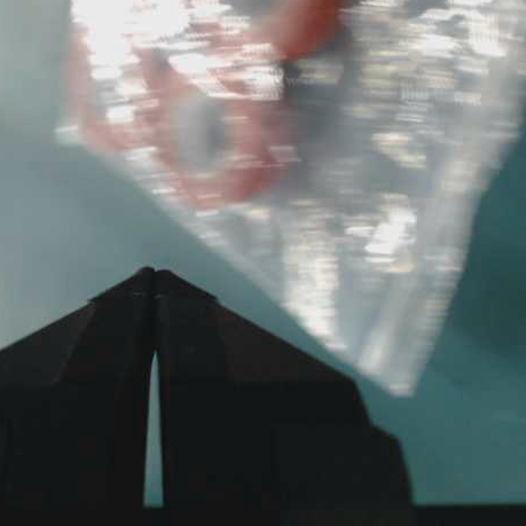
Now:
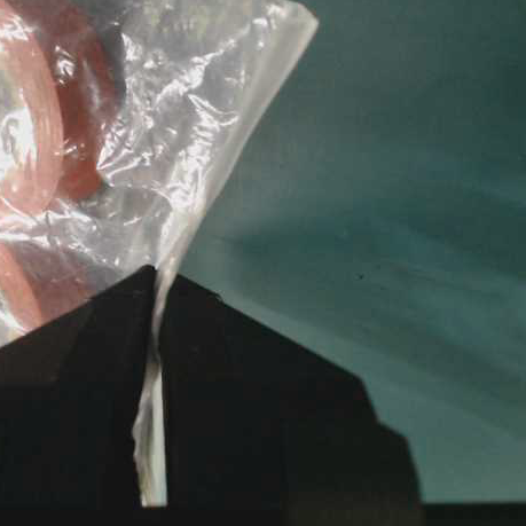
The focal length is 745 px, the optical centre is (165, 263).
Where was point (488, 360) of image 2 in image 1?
out of view
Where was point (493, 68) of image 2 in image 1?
out of view
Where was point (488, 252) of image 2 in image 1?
out of view
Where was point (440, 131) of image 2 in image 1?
out of view
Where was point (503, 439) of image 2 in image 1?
out of view
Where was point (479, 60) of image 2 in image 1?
out of view
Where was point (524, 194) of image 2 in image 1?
out of view
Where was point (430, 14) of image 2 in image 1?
out of view
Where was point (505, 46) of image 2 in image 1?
out of view
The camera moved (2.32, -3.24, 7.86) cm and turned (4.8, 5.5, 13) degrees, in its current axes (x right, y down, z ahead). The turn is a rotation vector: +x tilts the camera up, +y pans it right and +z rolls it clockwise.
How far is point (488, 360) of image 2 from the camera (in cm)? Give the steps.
In image 1: out of view, so can't triangulate
Estimated depth ≈ 13.3 cm
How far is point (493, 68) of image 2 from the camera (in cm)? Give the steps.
In image 1: out of view, so can't triangulate
Estimated depth ≈ 11.6 cm
